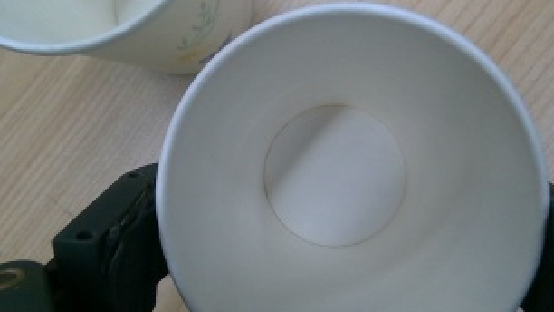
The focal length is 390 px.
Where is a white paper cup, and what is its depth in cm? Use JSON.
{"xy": [350, 200], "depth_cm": 13.9}
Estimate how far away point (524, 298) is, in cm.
8.1
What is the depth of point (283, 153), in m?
0.14
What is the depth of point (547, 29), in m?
0.14
